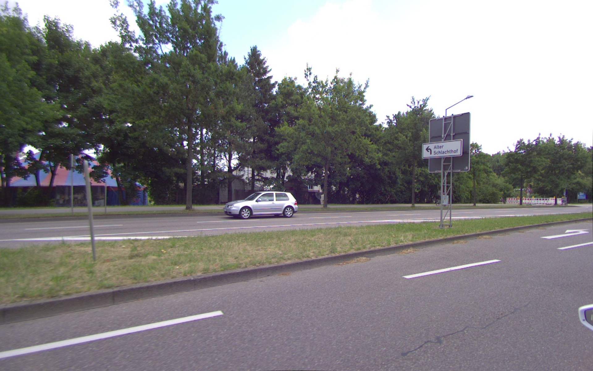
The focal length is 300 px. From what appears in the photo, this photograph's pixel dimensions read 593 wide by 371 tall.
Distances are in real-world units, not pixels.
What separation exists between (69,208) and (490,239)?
17723mm

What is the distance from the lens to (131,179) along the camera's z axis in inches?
975

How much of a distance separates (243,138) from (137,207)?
12.3 metres

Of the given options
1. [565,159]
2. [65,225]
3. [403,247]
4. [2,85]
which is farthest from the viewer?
[565,159]

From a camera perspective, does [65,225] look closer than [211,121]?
Yes

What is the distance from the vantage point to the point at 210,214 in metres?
16.0

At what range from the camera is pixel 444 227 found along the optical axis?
9714mm

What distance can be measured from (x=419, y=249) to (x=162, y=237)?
5.92 meters

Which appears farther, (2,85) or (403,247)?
(2,85)

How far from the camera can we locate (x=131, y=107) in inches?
618

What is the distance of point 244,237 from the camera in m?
7.34

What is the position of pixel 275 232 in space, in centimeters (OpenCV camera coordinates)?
(-63, 114, 810)

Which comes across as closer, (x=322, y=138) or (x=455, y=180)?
(x=322, y=138)

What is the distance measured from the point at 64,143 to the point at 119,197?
6.68m

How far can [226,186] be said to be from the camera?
35060 mm

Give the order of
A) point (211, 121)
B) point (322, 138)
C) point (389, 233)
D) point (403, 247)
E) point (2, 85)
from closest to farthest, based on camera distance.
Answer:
point (403, 247), point (389, 233), point (2, 85), point (211, 121), point (322, 138)

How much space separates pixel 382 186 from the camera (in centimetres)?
3885

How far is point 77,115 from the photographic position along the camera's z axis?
882 inches

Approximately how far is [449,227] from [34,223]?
1444cm

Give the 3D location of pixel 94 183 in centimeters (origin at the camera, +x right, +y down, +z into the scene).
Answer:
(-1789, -38, 2657)

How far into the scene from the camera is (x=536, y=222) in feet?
42.4

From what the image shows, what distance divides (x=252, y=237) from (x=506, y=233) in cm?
836

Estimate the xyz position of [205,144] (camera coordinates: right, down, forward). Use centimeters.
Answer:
(-896, -399, 2927)
